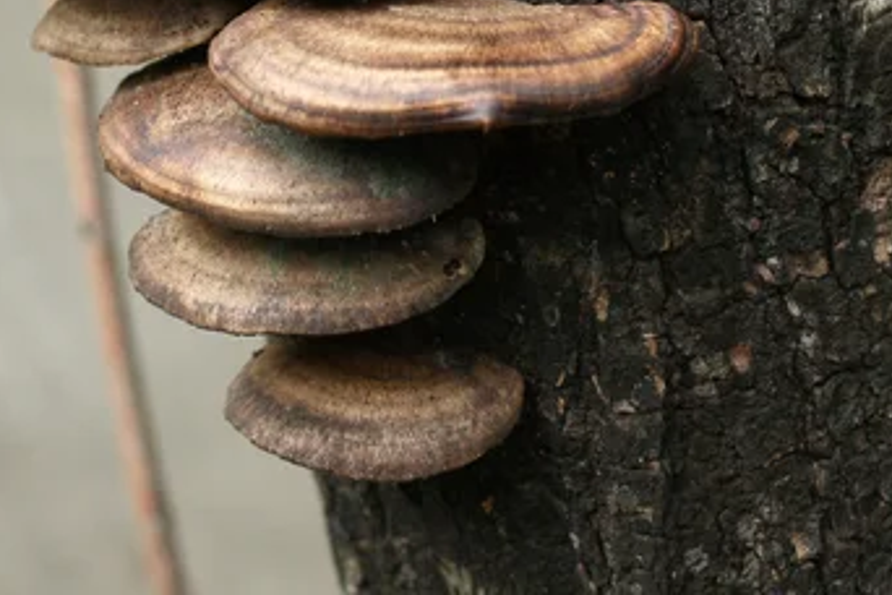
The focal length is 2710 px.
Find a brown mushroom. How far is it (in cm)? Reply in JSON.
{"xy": [444, 61], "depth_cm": 49.7}
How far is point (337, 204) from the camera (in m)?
0.518
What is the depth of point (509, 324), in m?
0.559
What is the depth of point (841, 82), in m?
0.543
